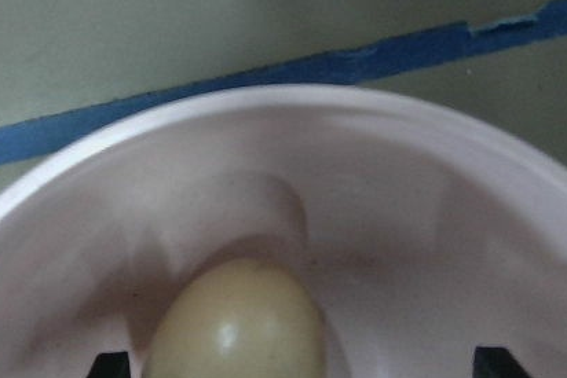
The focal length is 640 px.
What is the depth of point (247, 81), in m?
0.172
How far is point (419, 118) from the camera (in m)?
0.143
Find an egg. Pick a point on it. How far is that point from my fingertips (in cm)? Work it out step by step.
Where the fingertips would meet: at (298, 373), depth: about 16.0 cm
Egg: at (231, 362), depth: about 13.9 cm
Forward = object depth - fingertip depth = 13.9 - 16.0 = -2.1 cm
Right of the fingertips: about -1.6 cm
Down from the fingertips: about -1.0 cm
Straight-line distance = sqrt(forward^2 + right^2 + down^2) = sqrt((-2.1)^2 + (-1.6)^2 + (-1.0)^2) = 2.8 cm
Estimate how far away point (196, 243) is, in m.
0.162
